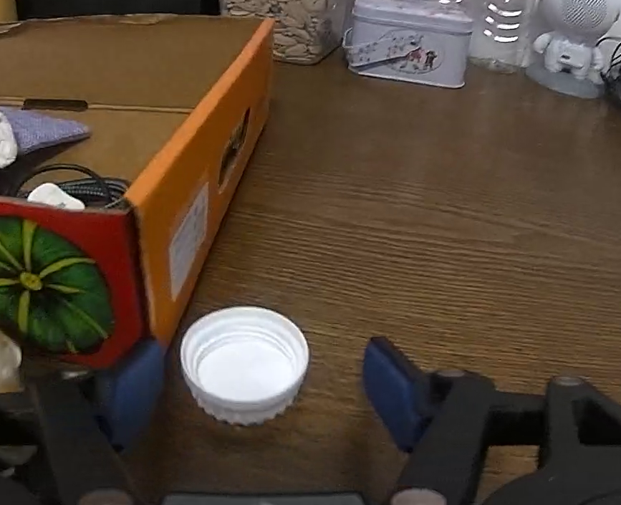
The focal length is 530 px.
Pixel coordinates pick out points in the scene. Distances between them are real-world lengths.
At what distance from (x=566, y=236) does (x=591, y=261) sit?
2.3 cm

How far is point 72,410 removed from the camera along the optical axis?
0.076m

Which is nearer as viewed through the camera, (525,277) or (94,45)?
(525,277)

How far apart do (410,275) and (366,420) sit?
0.081 m

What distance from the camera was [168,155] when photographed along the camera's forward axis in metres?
0.155

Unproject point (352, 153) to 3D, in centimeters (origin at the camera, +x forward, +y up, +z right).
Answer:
(32.0, 6.0, 2.6)

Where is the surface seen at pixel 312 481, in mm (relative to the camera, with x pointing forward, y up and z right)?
(149, -68, 2)

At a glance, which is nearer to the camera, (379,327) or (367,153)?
(379,327)

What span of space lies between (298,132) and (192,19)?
0.334ft

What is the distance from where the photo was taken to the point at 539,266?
0.791 feet

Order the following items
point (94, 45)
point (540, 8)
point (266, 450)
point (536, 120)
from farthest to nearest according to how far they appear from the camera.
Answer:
point (540, 8)
point (536, 120)
point (94, 45)
point (266, 450)

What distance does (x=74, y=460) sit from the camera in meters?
0.064

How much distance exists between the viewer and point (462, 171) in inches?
12.31

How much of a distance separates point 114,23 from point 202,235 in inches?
7.92

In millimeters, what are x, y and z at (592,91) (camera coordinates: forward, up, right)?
(475, 159, 293)

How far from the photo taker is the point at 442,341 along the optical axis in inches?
7.84

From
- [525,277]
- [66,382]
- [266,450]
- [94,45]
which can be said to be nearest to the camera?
[66,382]

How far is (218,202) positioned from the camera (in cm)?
22.2

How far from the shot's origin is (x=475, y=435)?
0.249ft

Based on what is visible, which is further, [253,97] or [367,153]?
[367,153]

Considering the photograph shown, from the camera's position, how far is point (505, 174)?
12.48 inches

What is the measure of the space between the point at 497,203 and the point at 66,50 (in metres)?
0.301

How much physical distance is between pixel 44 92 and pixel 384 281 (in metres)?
0.288
